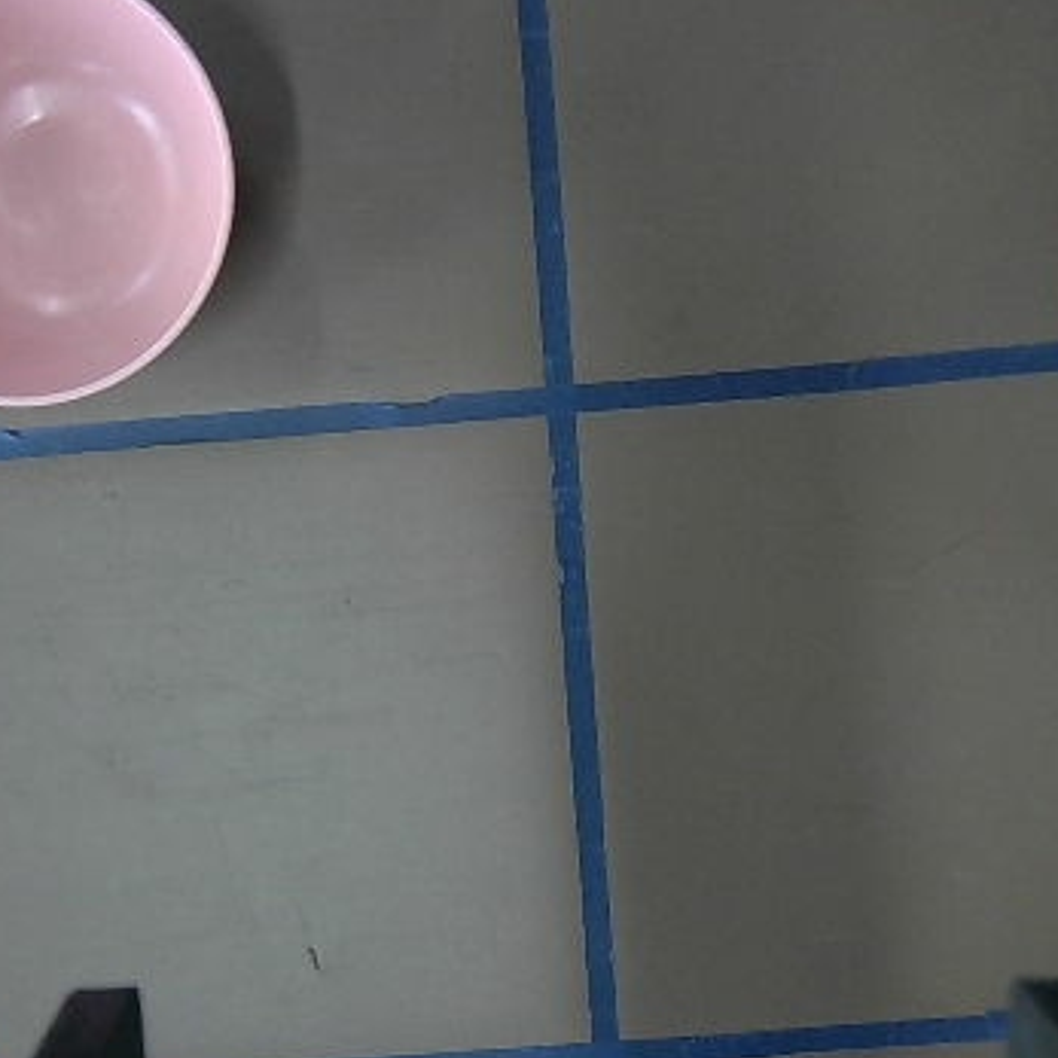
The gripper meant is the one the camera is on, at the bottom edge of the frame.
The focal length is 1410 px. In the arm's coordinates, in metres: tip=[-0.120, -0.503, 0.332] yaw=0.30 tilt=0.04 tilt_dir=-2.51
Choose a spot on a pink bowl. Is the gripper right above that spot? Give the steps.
Pink bowl: pixel (10, 147)
Where the gripper would land: (524, 564)
Offset right in the image ~ -0.169 m
Offset up in the image ~ 0.143 m
Image right, in the arm's axes = (cos(yaw), sin(yaw)) = (cos(0.30), sin(0.30)) = (0.955, 0.296)
Image up, in the arm's axes = (-sin(yaw), cos(yaw)) = (-0.296, 0.955)
Move = offset right * image right + offset up * image up = -0.169 * (0.955, 0.296) + 0.143 * (-0.296, 0.955) = (-0.204, 0.087) m
New position = tip + move = (-0.120, -0.503) + (-0.204, 0.087) = (-0.324, -0.416) m
Distance to move = sqrt((-0.204)**2 + 0.087**2) = 0.222 m
Lined up (within 0.02 m)? 0.222 >= 0.02, so no
